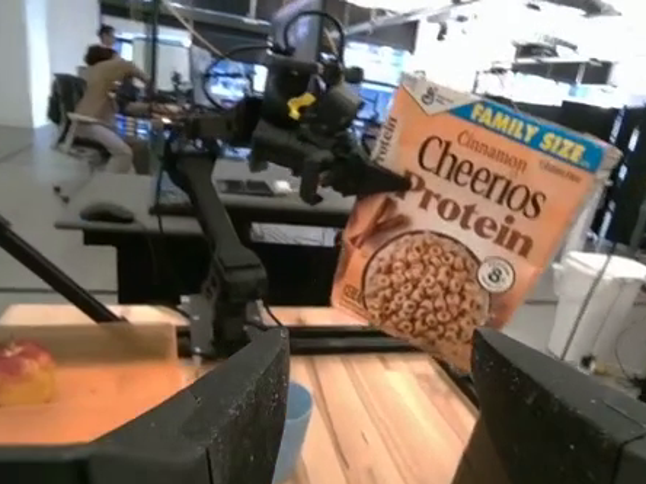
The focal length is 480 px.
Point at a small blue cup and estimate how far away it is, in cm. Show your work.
Pixel: (301, 406)
Edge pixels: (286, 479), (302, 386)
Apparent size = √((302 − 286)² + (479 − 386)²) = 94 px
True size ≈ 10.5 cm
Distance from the camera = focal length × true size ÷ apparent size = 480 × 10.5 ÷ 94 = 53.6 cm
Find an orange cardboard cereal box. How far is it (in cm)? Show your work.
Pixel: (450, 244)
Edge pixels: (418, 346), (513, 110)
Apparent size = √((513 − 418)² + (346 − 110)²) = 254 px
True size ≈ 28.8 cm
Distance from the camera = focal length × true size ÷ apparent size = 480 × 28.8 ÷ 254 = 54.4 cm
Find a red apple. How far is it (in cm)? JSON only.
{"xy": [19, 368], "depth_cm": 53.6}
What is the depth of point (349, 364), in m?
0.792
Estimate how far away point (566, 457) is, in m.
0.070
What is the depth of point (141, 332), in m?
0.684
